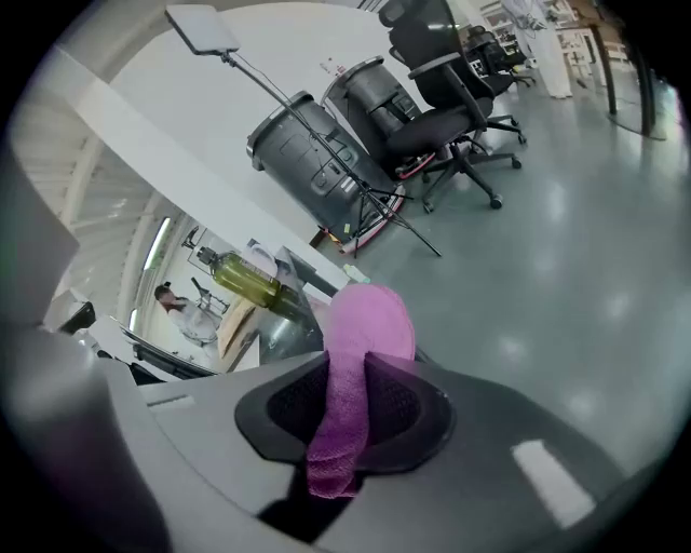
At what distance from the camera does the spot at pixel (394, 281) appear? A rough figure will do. 84cm
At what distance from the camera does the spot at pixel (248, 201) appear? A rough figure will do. 68cm
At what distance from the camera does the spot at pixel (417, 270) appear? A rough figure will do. 78cm
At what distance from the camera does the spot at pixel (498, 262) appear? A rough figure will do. 51cm
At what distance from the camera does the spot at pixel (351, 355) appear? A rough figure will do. 10cm
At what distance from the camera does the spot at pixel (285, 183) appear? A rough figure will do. 92cm
